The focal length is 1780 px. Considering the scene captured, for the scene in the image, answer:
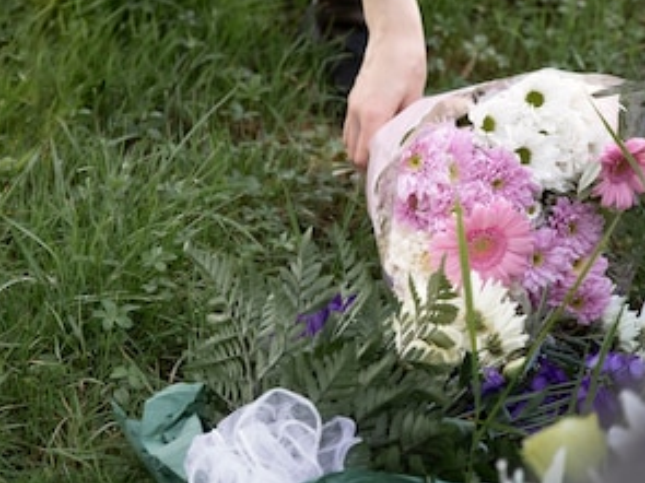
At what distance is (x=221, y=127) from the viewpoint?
9.39 feet

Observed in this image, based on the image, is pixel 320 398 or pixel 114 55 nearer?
pixel 320 398

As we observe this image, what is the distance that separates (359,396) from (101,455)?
0.35 metres

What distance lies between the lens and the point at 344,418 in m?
1.90

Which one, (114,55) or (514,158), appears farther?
(114,55)

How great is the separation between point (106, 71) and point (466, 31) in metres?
0.71

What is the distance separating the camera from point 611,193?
216cm

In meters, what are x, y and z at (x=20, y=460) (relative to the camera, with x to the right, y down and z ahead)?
(-0.35, 0.25, 2.11)

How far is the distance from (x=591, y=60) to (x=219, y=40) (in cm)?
65

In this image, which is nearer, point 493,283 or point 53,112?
point 493,283

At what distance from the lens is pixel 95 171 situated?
2581 mm

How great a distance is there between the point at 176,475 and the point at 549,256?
0.52m

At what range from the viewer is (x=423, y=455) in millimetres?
1871

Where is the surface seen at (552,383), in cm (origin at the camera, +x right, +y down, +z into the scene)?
(27, 16, 205)

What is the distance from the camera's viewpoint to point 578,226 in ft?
7.15

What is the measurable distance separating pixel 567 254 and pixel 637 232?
22 centimetres

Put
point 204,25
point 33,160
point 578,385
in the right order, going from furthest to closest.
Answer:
point 204,25
point 33,160
point 578,385

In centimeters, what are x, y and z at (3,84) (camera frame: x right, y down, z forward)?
(-49, -24, 277)

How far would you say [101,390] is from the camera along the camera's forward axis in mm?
2216

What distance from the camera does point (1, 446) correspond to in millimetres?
2107

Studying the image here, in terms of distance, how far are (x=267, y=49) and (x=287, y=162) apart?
0.36 meters

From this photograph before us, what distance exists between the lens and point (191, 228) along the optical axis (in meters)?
2.47

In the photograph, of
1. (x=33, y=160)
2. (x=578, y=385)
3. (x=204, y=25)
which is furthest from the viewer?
(x=204, y=25)
